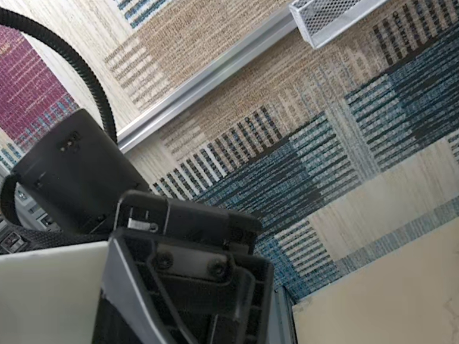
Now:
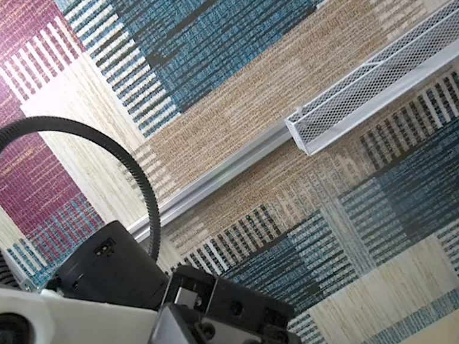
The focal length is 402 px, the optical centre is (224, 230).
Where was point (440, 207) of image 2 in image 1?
[455, 108]
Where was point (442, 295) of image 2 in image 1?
[445, 202]
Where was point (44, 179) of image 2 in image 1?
[26, 77]
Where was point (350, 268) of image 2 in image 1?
[353, 174]
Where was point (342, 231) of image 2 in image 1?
[346, 134]
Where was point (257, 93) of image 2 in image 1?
out of view
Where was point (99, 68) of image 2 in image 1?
out of view
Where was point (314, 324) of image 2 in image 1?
[313, 230]
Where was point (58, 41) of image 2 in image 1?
out of view
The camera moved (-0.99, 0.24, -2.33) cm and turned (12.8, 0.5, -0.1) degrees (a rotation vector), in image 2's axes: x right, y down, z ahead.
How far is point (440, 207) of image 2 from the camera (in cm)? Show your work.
Match in image 1: (455, 108)
Lens distortion: small, but non-square pixels can throw off triangulation
Depth ≈ 68.0 cm
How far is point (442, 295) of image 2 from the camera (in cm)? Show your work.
Match in image 1: (445, 202)
Lens distortion: small
Without the rotation = (445, 202) rotated by (-12.8, -0.5, 0.1) degrees = (443, 293)
Disparity in y = 293 − 295 = -2 px, too small to triangulate
Depth ≈ 72.2 cm
